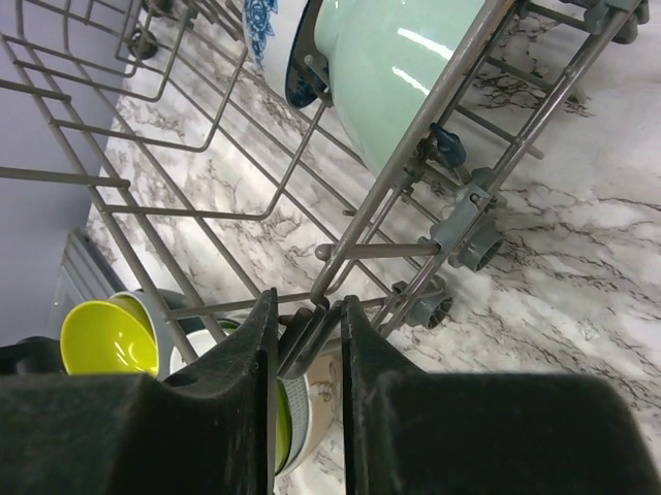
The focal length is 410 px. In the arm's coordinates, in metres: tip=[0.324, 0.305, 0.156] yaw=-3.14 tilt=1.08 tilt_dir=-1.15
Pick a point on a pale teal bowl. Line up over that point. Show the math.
Pale teal bowl: pixel (388, 48)
Where the gripper would land: (399, 296)
Gap right in the picture ≈ 0.029 m, after correcting for the viewing angle (in raw pixels, the point is left of the landing spot)
Gap up in the picture ≈ 0.090 m
Picture right, in the arm's axes = (cos(yaw), sin(yaw)) = (cos(-3.14), sin(-3.14)) = (-1.000, -0.002)
Picture up, in the arm's axes = (-sin(yaw), cos(yaw)) = (0.002, -1.000)
Move = gap right × picture right + gap up × picture up = 0.029 × (-1.000, -0.002) + 0.090 × (0.002, -1.000) = (-0.029, -0.090) m
New position = tip + move = (0.324, 0.305) + (-0.029, -0.090) = (0.295, 0.215) m
Distance to move = √((-0.029)² + (-0.090)²) = 0.095 m
Already lined up (within 0.02 m)? 0.095 ≥ 0.02, so no
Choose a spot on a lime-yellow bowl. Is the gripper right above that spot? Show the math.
Lime-yellow bowl: pixel (106, 337)
Where the gripper would land: (399, 296)
Gap right in the picture ≈ -0.316 m
Gap up in the picture ≈ -0.045 m
Picture right, in the arm's axes = (cos(yaw), sin(yaw)) = (cos(-3.14), sin(-3.14)) = (-1.000, -0.002)
Picture up, in the arm's axes = (-sin(yaw), cos(yaw)) = (0.002, -1.000)
Move = gap right × picture right + gap up × picture up = -0.316 × (-1.000, -0.002) + (-0.045) × (0.002, -1.000) = (0.316, 0.046) m
New position = tip + move = (0.324, 0.305) + (0.316, 0.046) = (0.640, 0.351) m
Distance to move = √(0.316² + 0.046²) = 0.319 m
Lined up (within 0.02 m)? 0.319 ≥ 0.02, so no
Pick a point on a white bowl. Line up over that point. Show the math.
White bowl: pixel (279, 26)
Where the gripper would land: (399, 296)
Gap right in the picture ≈ -0.028 m
Gap up in the picture ≈ 0.123 m
Picture right, in the arm's axes = (cos(yaw), sin(yaw)) = (cos(-3.14), sin(-3.14)) = (-1.000, -0.002)
Picture up, in the arm's axes = (-sin(yaw), cos(yaw)) = (0.002, -1.000)
Move = gap right × picture right + gap up × picture up = -0.028 × (-1.000, -0.002) + 0.123 × (0.002, -1.000) = (0.028, -0.123) m
New position = tip + move = (0.324, 0.305) + (0.028, -0.123) = (0.352, 0.182) m
Distance to move = √(0.028² + (-0.123)²) = 0.126 m
Already lined up (within 0.02 m)? 0.126 ≥ 0.02, so no
